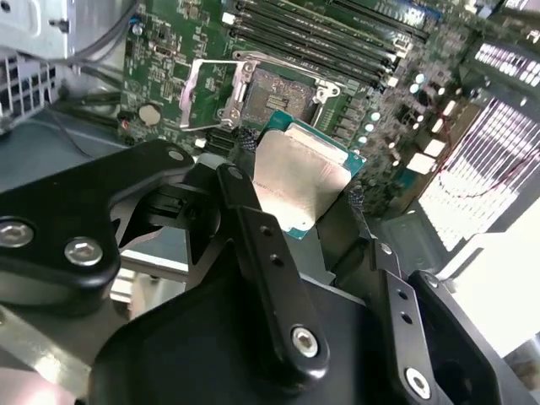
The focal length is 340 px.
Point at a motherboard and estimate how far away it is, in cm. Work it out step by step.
Location: (364, 71)
Edge pixels: (121, 107), (447, 107)
Span in the image = 447 − 121 = 326 px
Actual span ≈ 30.8 cm
Depth = focal length × actual span / span in the image = 340 × 30.8 / 326 = 32.1 cm
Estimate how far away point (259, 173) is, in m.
0.145
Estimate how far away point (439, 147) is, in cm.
31.1
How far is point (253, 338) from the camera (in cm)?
6.5
